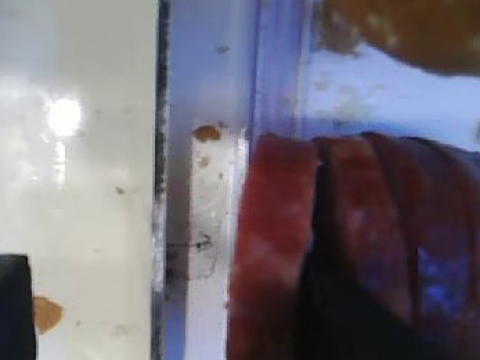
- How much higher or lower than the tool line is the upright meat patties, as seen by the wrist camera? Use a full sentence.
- Relative to where the jaws point in the wrist view, the upright meat patties are 8 millimetres up.
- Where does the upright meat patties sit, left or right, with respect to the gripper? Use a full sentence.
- With the gripper as reference, the upright meat patties sit to the right.
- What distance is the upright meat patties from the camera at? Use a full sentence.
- The distance from the camera to the upright meat patties comes out to 112 millimetres.
